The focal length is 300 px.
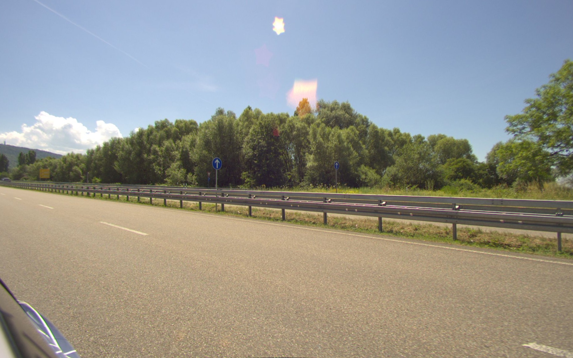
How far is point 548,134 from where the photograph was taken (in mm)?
20185

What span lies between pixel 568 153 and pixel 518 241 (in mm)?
19007

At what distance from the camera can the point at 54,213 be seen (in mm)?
13791

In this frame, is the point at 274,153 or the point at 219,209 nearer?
the point at 219,209

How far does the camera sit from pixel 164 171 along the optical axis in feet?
192

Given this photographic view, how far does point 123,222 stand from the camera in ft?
34.4

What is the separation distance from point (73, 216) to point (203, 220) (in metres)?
6.04

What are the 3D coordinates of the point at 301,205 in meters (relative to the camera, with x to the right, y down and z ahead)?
(0.69, 0.96, 10.68)

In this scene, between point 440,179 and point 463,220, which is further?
point 440,179

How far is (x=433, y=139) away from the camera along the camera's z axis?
7695 cm

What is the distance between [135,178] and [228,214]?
183 feet

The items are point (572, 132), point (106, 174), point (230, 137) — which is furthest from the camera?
point (106, 174)

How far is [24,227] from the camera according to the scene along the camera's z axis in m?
9.46

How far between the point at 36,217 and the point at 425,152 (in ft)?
141

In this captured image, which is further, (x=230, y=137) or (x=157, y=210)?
(x=230, y=137)

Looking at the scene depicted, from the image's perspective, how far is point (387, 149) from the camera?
56.6 meters

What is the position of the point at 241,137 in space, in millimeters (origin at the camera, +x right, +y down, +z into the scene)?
(-7084, -6986, 52563)

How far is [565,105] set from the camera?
62.6 feet

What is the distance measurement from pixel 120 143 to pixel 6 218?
58528mm

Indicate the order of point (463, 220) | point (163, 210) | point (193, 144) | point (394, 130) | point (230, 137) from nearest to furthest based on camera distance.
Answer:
point (463, 220), point (163, 210), point (230, 137), point (193, 144), point (394, 130)

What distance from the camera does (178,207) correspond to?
667 inches

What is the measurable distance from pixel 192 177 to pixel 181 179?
7.20ft

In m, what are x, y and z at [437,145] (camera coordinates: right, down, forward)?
(38.05, -7.74, 72.84)
